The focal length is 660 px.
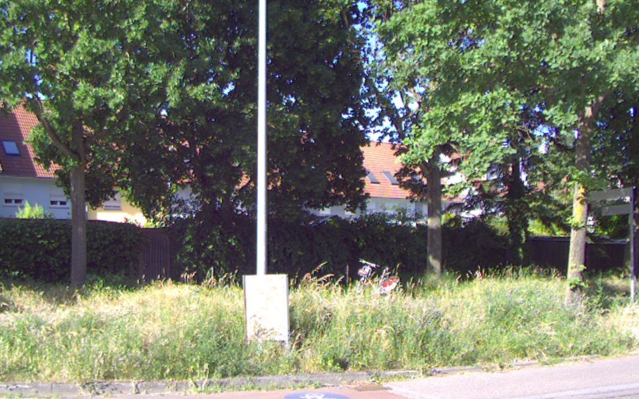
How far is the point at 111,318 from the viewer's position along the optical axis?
9148 millimetres

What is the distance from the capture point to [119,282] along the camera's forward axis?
53.5 feet

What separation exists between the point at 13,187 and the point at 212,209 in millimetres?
19487

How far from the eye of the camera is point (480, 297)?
12819 mm

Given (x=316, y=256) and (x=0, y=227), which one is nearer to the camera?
(x=0, y=227)

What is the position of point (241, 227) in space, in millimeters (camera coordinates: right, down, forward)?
(-2680, 894, 22357)

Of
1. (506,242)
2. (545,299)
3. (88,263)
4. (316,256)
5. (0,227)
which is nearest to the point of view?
(545,299)

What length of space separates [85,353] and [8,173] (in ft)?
106

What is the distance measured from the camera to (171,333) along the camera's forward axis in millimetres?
8631

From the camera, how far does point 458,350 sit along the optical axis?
9.85m

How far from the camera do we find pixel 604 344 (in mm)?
11380

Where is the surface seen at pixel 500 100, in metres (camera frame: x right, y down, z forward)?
(2.91, -1.55, 11.69)

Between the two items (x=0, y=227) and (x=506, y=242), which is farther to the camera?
(x=506, y=242)

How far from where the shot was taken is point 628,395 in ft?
25.2

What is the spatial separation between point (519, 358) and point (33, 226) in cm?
1323

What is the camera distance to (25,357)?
7.87 meters

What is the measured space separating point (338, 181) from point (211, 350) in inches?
726

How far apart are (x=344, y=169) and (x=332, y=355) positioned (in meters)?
13.6

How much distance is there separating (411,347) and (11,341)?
5.41 metres

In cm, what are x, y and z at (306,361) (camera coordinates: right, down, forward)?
(-18, 206, 875)

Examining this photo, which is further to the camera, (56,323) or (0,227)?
(0,227)

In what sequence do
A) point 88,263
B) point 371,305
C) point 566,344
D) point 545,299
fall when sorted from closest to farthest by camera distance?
point 371,305, point 566,344, point 545,299, point 88,263

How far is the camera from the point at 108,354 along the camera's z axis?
7.82 m
